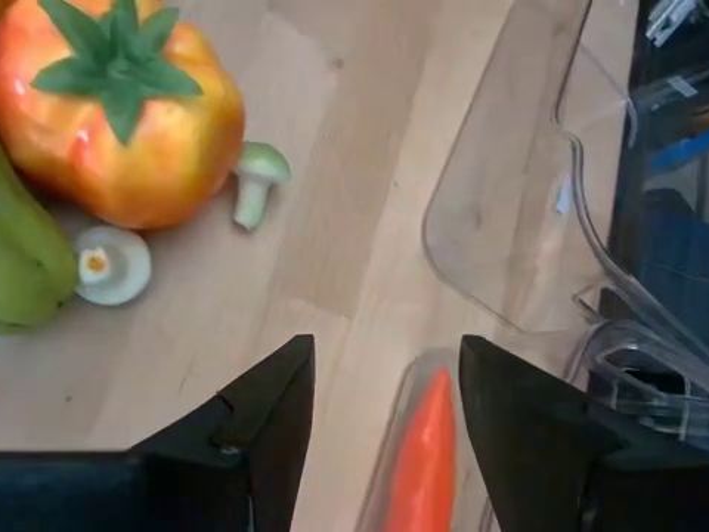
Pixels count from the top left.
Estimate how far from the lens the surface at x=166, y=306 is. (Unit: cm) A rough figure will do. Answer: About 20 cm.
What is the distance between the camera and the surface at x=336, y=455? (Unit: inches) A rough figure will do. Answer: About 9 in.
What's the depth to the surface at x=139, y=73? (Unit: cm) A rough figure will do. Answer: About 15 cm.
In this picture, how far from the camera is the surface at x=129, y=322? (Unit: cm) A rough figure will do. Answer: About 19 cm.
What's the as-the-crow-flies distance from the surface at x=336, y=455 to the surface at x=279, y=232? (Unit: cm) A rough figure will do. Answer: About 11 cm.
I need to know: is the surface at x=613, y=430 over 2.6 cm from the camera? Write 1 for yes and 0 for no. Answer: 1
